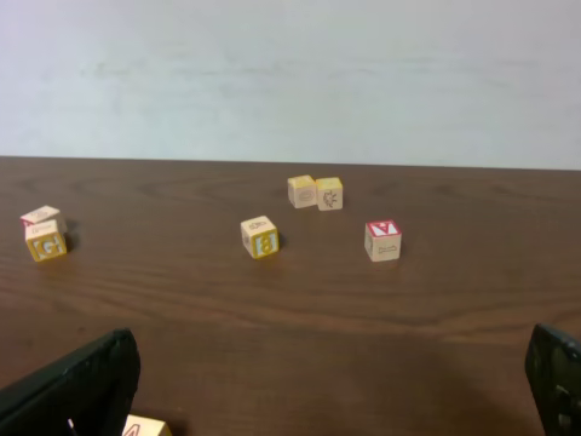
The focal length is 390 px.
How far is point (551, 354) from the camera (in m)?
0.083
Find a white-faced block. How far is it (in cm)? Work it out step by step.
Position in the image: (383, 230)
Endpoints: (383, 221), (383, 259)
Span in pixels = 259 − 221 = 38 px
Actual span ≈ 3.9 cm
Distance from the camera = focal length × actual span ÷ span in pixels = 390 × 3.9 ÷ 38 = 40.0 cm
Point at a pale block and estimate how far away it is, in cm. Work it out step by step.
Position in the image: (259, 230)
Endpoints: (254, 218), (265, 255)
Span in pixels = √((265 − 254)² + (255 − 218)²) = 39 px
Actual span ≈ 4.0 cm
Distance from the camera = focal length × actual span ÷ span in pixels = 390 × 4.0 ÷ 39 = 40.0 cm
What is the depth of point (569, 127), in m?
0.534
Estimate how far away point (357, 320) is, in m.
0.331
